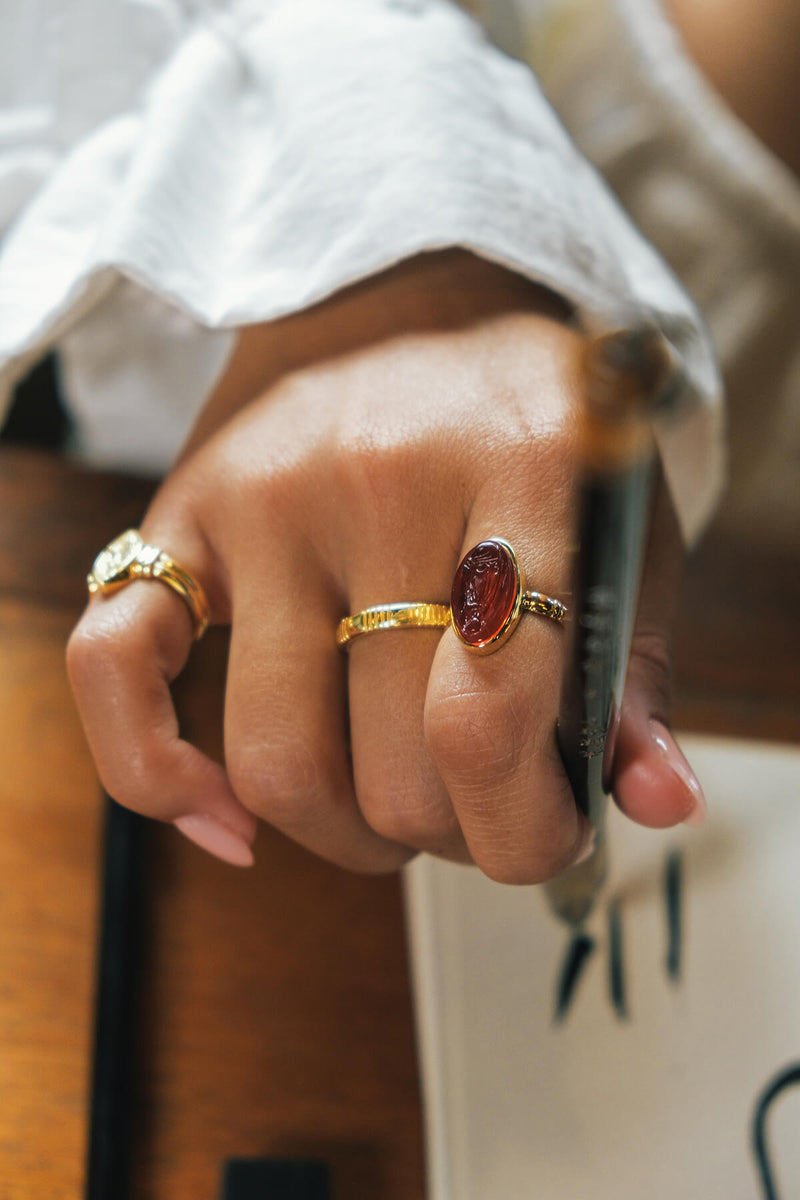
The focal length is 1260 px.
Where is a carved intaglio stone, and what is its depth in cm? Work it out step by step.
Pixel: (485, 593)
Edge pixels: (475, 647), (494, 540)
Apparent size = sqrt((494 - 475)^2 + (647 - 540)^2) = 109 px
Actual size: about 1.8 cm
Distance from the camera = focal length * actual size / apparent size = 1260 * 1.8 / 109 = 20.8 cm
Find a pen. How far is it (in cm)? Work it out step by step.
Pixel: (607, 575)
Edge pixels: (573, 925), (631, 330)
Apparent size = sqrt((631 - 573)^2 + (925 - 330)^2) = 598 px
Actual size: about 7.9 cm
Distance from the camera = focal length * actual size / apparent size = 1260 * 7.9 / 598 = 16.6 cm
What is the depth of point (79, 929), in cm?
29.0
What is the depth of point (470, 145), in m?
0.29
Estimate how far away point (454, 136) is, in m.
0.29
